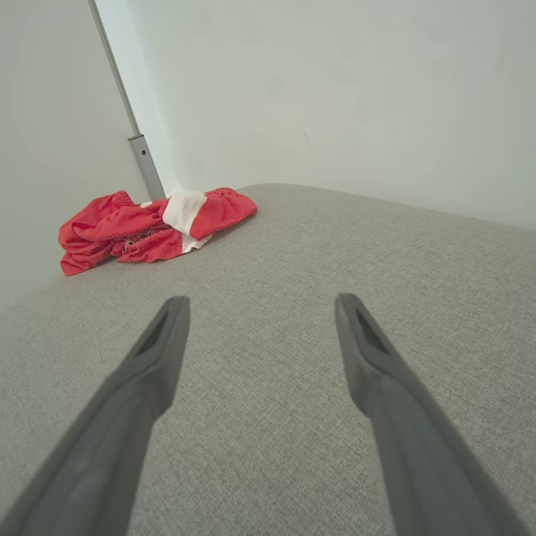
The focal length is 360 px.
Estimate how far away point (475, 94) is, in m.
0.438
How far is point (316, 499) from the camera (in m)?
0.163
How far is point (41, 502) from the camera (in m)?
0.055
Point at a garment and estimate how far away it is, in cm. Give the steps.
Position in the image: (150, 231)
Endpoints: (58, 239), (255, 206)
Span in the image = √((255 - 58)² + (239 - 206)²) = 200 px
Physical span ≈ 23.7 cm
Depth = focal length × physical span / span in the image = 360 × 23.7 / 200 = 42.7 cm
